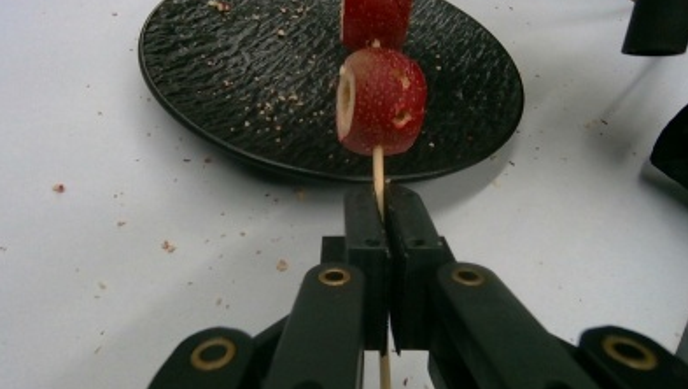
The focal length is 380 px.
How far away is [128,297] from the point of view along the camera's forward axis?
0.13m

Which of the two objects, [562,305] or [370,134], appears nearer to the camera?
[370,134]

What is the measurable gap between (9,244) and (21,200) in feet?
0.07

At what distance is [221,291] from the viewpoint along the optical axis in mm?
137

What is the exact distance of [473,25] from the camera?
25.4 cm

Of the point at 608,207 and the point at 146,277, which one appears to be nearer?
the point at 146,277

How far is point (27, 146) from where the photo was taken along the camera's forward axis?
164 mm

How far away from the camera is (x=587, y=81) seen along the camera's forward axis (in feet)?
0.90

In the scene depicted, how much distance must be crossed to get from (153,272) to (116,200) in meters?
0.04

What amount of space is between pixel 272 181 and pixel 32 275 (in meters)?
0.09

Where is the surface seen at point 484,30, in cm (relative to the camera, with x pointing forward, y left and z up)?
(25.0, -9.2, 10.8)

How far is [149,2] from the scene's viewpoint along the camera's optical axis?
0.831 ft

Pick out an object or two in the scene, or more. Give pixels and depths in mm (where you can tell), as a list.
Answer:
- textured black plate (258, 81): 200 mm
- thin wooden skewer (377, 170)

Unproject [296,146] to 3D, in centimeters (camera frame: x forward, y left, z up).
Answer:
(16.4, 2.0, 2.1)

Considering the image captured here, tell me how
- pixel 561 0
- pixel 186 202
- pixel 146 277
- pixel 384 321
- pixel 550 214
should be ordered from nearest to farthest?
1. pixel 384 321
2. pixel 146 277
3. pixel 186 202
4. pixel 550 214
5. pixel 561 0

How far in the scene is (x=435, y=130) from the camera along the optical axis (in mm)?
191

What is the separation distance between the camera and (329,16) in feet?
0.84

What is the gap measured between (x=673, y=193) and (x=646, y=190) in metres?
0.02
